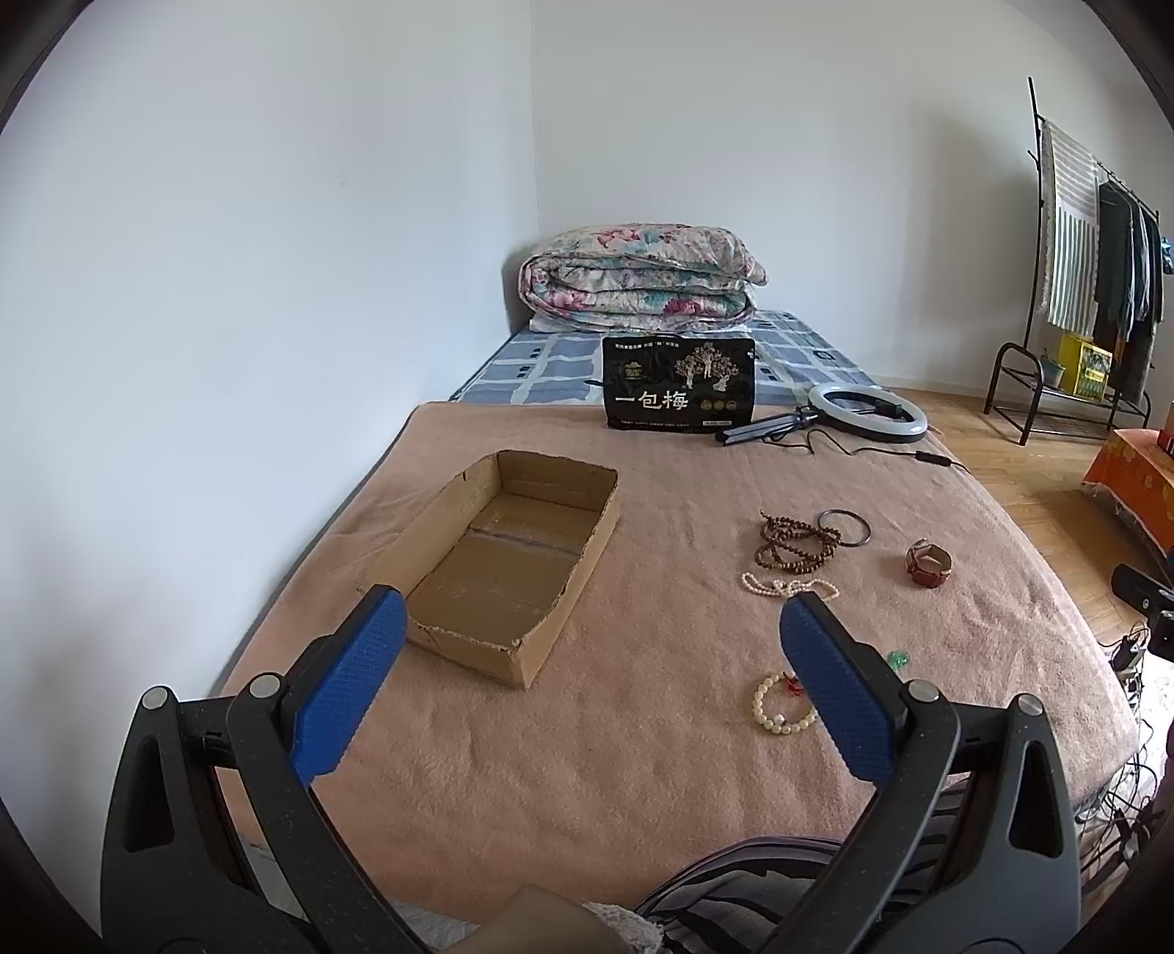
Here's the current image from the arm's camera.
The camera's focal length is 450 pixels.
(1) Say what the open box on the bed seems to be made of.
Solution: It seems to be made of brown cardboard.
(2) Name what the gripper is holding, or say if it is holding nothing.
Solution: nothing
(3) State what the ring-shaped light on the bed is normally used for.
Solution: lighting for photos or videos
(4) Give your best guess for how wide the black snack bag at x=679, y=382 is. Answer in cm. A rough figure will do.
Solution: 15
